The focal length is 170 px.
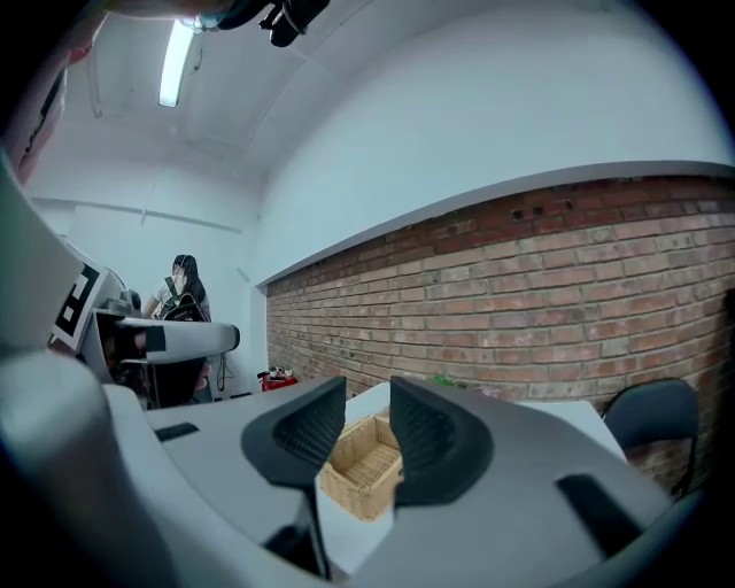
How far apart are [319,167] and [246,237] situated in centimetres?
141.8

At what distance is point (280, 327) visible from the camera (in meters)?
1.550

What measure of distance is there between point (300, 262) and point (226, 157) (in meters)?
2.200

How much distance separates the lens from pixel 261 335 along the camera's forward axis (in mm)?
1810

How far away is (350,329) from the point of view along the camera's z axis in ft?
2.996

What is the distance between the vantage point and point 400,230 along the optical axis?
2.400ft

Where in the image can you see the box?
(361, 464)

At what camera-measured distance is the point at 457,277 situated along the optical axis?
579 mm

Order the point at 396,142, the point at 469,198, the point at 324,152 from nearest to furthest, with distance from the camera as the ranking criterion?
the point at 469,198 < the point at 396,142 < the point at 324,152

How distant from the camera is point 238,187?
1.778 meters

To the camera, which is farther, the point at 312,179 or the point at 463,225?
the point at 312,179

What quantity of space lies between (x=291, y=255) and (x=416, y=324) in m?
0.985

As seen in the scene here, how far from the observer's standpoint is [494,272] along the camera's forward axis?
0.497 m

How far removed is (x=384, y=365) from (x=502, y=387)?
1.578ft

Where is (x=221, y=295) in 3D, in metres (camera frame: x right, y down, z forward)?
(-1.623, 0.064, 1.592)

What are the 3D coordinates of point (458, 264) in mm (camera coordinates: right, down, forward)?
(333, -92, 580)

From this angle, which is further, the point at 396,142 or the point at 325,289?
the point at 325,289

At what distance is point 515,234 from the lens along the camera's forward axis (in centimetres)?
45.3
